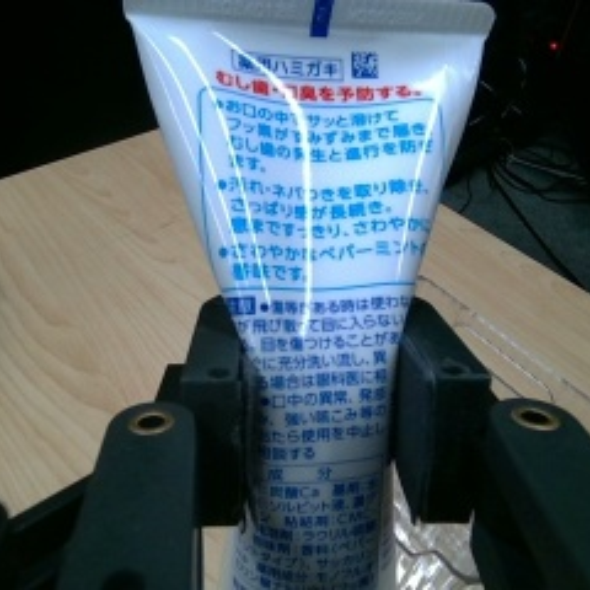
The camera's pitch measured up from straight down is 45°.
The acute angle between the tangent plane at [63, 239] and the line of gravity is 90°.
